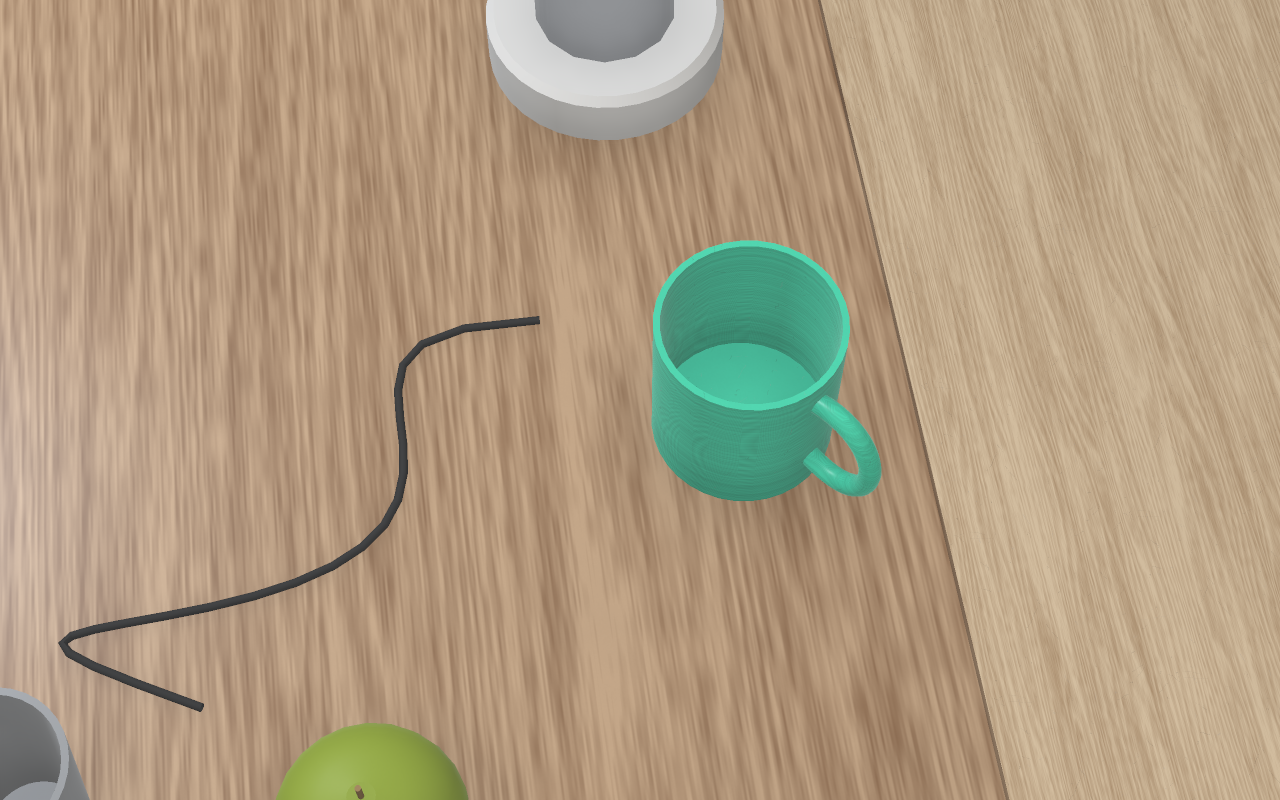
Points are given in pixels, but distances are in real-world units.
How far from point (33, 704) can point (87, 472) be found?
0.17 metres

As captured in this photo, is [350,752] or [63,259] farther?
[63,259]

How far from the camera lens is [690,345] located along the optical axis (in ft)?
3.01

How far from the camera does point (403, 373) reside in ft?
3.03

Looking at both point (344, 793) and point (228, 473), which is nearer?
point (344, 793)

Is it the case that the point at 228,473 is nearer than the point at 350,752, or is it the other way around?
the point at 350,752

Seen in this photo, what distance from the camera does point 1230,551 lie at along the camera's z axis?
1.75 meters

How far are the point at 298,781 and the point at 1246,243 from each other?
1.38m

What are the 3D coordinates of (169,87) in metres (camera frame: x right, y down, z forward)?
(-0.242, -0.160, 1.008)

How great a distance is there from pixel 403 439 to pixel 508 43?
8.37 inches

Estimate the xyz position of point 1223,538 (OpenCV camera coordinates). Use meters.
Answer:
(0.523, 0.124, 1.759)

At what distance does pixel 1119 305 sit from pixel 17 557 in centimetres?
124.5

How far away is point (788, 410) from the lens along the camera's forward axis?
82.5 cm

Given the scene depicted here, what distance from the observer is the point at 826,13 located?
204.1 centimetres

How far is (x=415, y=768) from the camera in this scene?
2.520ft

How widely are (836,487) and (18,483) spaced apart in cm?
37.4

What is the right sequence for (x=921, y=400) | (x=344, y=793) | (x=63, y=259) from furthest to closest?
1. (x=921, y=400)
2. (x=63, y=259)
3. (x=344, y=793)

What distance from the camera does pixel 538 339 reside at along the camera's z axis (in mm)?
938

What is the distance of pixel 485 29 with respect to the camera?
102.6 cm

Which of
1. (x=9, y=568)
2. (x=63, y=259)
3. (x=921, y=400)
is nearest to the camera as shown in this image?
(x=9, y=568)

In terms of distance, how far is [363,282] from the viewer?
0.95m

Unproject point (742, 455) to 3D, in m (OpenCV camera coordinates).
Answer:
(0.045, 0.024, 0.856)

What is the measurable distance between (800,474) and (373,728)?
23.1 cm
